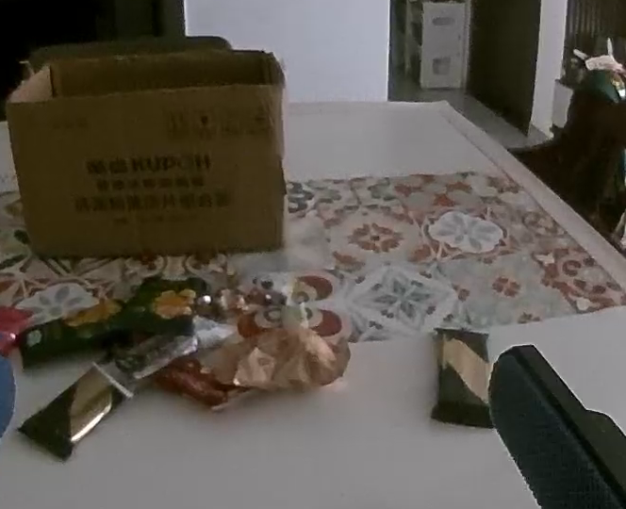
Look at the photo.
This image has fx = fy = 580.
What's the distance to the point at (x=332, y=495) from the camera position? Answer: approx. 29.6 centimetres
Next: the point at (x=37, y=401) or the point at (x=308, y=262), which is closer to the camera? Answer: the point at (x=37, y=401)
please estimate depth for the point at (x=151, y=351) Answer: approx. 35.9 centimetres
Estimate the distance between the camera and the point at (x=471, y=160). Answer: approx. 70.7 centimetres
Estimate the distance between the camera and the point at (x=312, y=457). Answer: approx. 32.1 centimetres
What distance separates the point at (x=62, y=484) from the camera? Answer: approx. 28.7 centimetres
